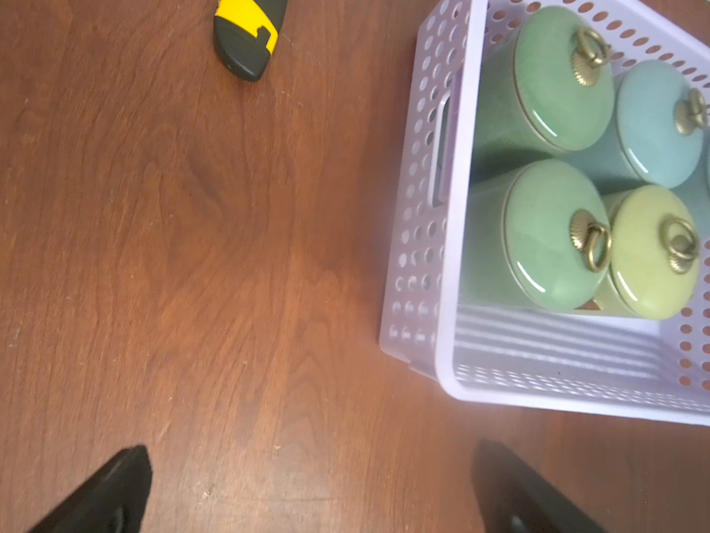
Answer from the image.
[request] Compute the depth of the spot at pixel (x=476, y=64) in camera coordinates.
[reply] 7.5 inches
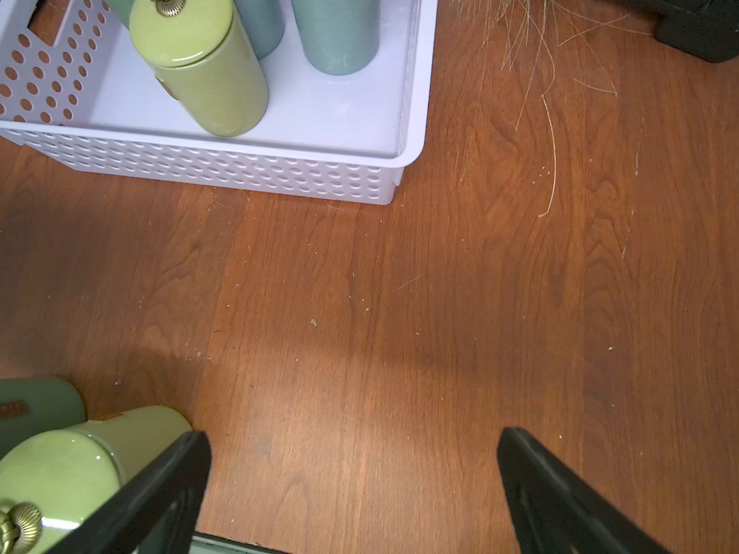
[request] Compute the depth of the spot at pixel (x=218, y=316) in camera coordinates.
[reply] 10.3 inches
